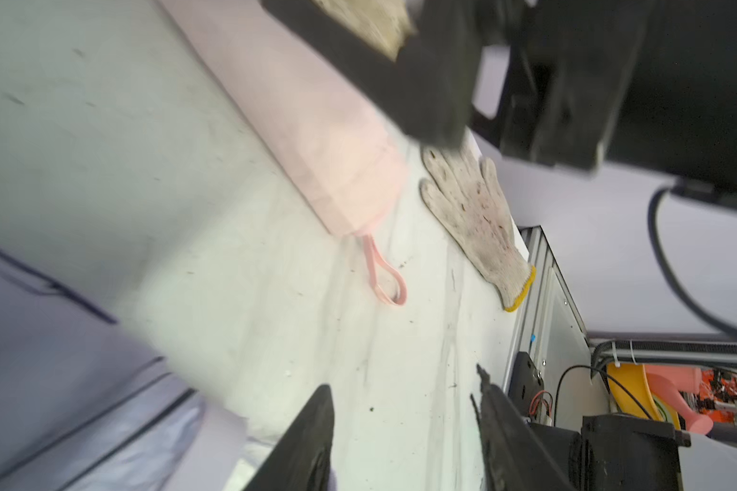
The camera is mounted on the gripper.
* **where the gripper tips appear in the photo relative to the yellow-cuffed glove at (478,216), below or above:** below
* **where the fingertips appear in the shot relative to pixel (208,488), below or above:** above
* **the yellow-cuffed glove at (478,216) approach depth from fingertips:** 0.26 m
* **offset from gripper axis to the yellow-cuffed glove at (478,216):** right: 0.07 m; down: 0.07 m
